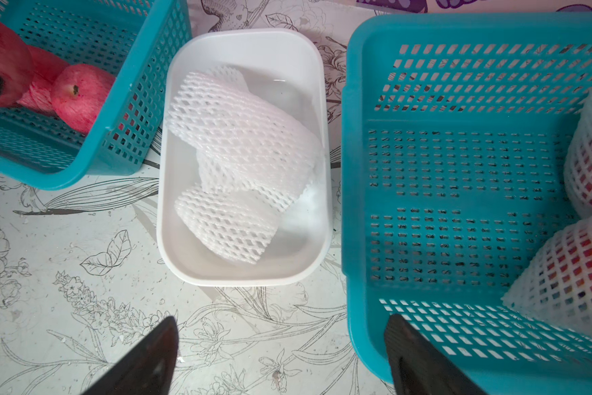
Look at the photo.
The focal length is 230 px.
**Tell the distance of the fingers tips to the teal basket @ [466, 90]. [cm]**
28.9cm from the fingertips.

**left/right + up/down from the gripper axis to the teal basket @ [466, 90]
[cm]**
Move the gripper 19.3cm right and 7.6cm up.

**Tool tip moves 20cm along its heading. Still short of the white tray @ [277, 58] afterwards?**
yes

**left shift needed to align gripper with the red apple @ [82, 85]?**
yes

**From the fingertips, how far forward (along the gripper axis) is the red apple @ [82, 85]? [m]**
0.193m forward.

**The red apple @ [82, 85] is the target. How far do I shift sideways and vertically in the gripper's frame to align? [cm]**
The gripper should go 20.6cm left and 8.1cm up.

